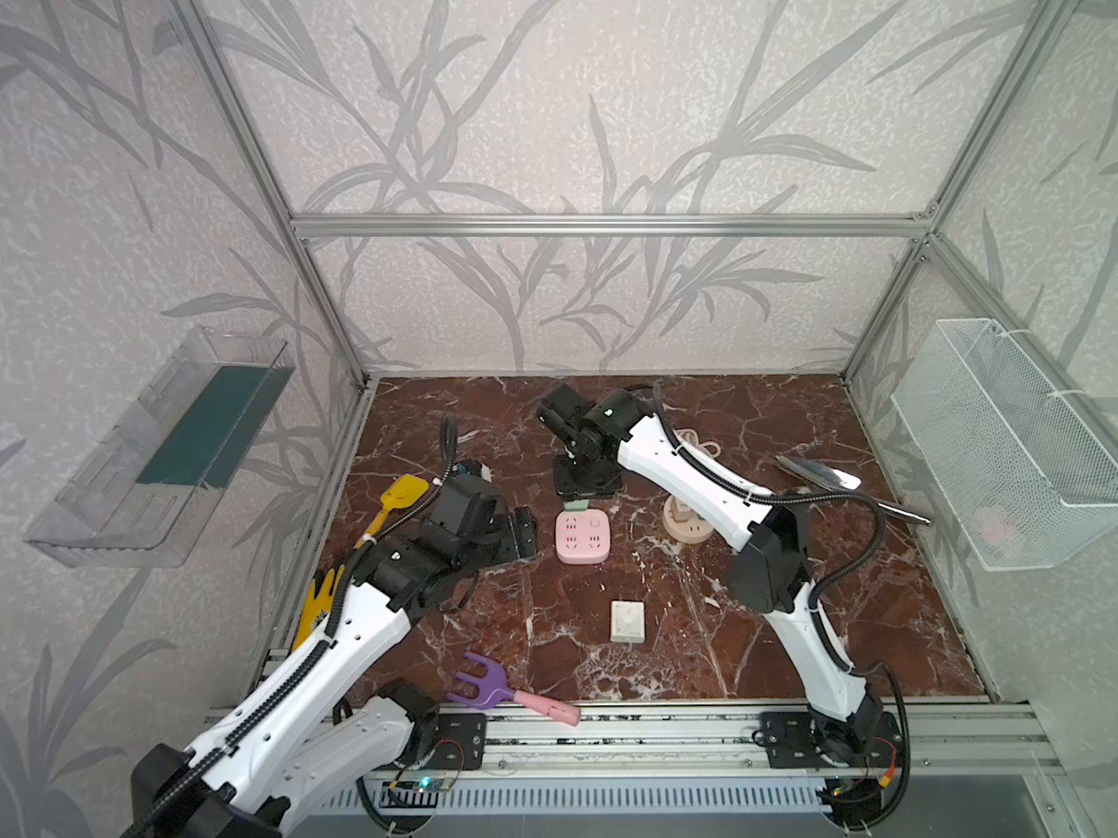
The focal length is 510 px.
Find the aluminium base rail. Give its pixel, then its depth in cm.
(945, 743), 76.7 cm
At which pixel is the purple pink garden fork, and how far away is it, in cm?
(493, 692), 78.0 cm
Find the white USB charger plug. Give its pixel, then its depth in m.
(627, 619), 0.844 m
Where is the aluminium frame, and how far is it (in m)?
(942, 738), 0.769 m
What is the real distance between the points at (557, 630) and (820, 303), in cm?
88.1
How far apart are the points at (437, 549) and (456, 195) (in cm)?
67.2
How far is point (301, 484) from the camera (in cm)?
104.3
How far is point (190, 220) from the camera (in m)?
0.75
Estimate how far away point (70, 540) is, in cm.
57.4
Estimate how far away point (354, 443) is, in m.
1.14
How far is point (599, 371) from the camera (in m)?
1.28
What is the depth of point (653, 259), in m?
1.06
